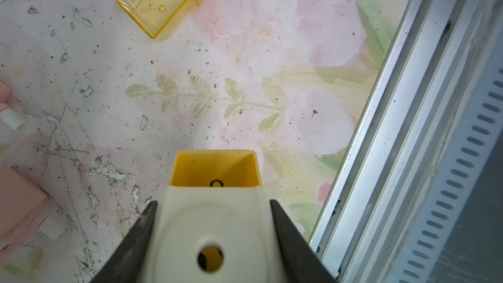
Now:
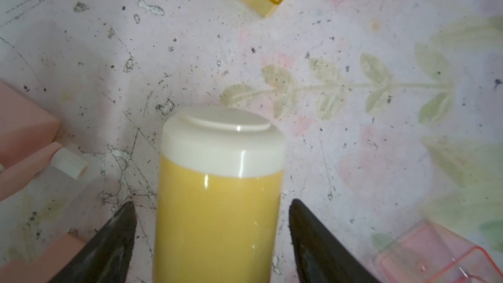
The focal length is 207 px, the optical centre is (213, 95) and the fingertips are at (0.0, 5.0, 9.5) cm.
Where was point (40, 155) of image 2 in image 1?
out of view
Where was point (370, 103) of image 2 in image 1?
[227, 112]
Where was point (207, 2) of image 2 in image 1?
[123, 23]
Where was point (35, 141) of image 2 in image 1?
out of view
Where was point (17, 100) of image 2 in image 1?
out of view
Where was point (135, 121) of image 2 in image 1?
[64, 98]
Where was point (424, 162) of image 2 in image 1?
[258, 157]
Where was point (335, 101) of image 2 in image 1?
[204, 107]
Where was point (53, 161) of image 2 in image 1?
[0, 116]
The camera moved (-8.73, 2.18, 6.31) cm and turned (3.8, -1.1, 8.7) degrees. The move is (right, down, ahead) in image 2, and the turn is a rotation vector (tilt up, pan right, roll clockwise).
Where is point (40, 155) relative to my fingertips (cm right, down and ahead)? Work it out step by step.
Match in image 1: out of view, so can't triangulate
Depth ≈ 12.2 cm
Right of the camera ≈ -10.2 cm
Down from the camera ≈ 3.3 cm
Offset = (right, down, depth) − fingertips = (-10.2, 3.3, 12.2) − (0.0, 5.0, 9.5) = (-10.2, -1.7, 2.7) cm
Would closing now pinch that exact spot? no
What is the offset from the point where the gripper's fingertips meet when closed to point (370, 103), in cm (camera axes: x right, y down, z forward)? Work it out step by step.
Match in image 1: (227, 112)
Lens distortion: small
With the camera's turn undone = (227, 112) rotated by (-3.8, 1.1, -8.7) degrees = (235, 123)
Disparity in x = 235 − 370 = -135 px
Pixels from centre = 235 − 213 = 22 px
Depth = (focal length × move right − pixels from centre × move ahead) ÷ disparity = (207 × (-8.73) − 22 × 6.31) ÷ (-135) = (-1807.11 − 138.82) ÷ (-135) = -1945.93 ÷ (-135) = 14.4 cm
Right of the camera = (x − centre x) × depth ÷ focal length = (370 − 213) × 14.4 ÷ 207 = 10.9 cm
Down from the camera = (y − centre y) × depth ÷ focal length = (103 − 95) × 14.4 ÷ 207 = 0.6 cm
Offset = (right, down, depth) − fingertips = (10.9, 0.6, 14.4) − (0.0, 5.0, 9.5) = (10.9, -4.4, 4.9) cm
Would closing now pinch that exact spot? no
